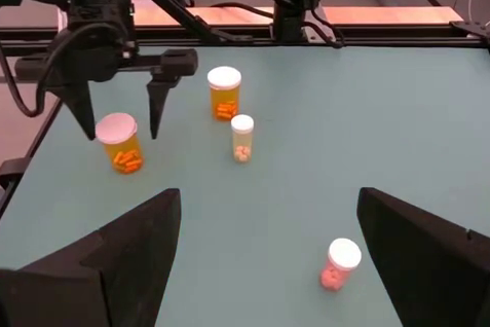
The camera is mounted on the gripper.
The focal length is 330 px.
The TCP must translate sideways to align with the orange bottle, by 14.2 cm left.
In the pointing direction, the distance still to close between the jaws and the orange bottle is 25.3 cm.
